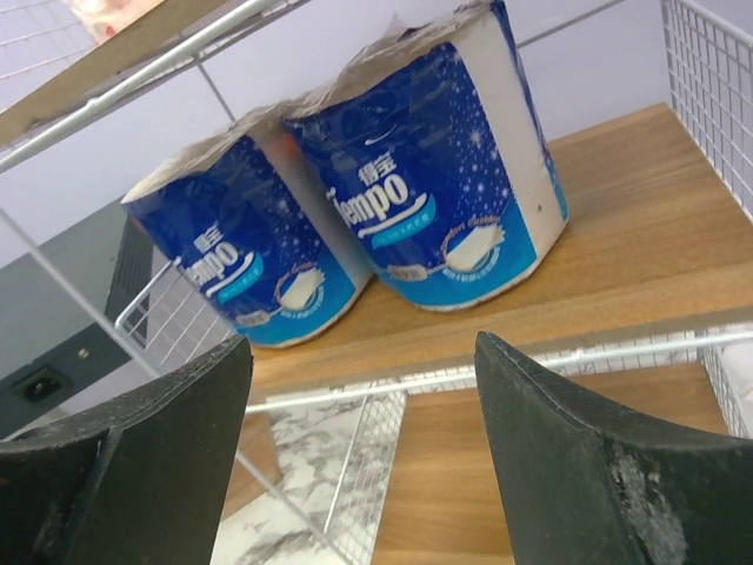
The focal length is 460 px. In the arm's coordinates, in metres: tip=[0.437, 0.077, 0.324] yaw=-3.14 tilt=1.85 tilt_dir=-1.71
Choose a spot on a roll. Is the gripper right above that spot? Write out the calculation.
Roll: at (425, 144)
Where the gripper would land: (427, 448)
Error right in the image ≈ 0.042 m
Error up in the image ≈ 0.068 m
Image right, in the arm's axes = (cos(yaw), sin(yaw)) = (cos(-3.14), sin(-3.14)) = (-1.000, -0.002)
Image up, in the arm's axes = (-sin(yaw), cos(yaw)) = (0.002, -1.000)
Move = error right * image right + error up * image up = 0.042 * (-1.000, -0.002) + 0.068 * (0.002, -1.000) = (-0.042, -0.068) m
Target = tip + move = (0.437, 0.077) + (-0.042, -0.068) = (0.395, 0.009) m
Distance to move = sqrt((-0.042)^2 + (-0.068)^2) = 0.080 m
Lined up (within 0.02 m)? 0.080 >= 0.02, so no
